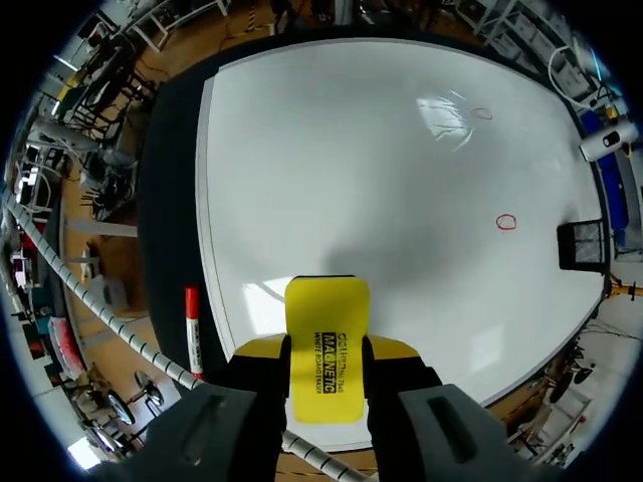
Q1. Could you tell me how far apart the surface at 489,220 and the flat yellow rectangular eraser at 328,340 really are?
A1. 22 centimetres

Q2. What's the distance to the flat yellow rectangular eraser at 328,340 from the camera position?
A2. 10 centimetres

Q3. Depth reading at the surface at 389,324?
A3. 19 centimetres

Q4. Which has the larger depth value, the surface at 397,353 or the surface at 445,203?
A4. the surface at 445,203

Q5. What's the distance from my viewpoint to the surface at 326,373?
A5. 10 centimetres

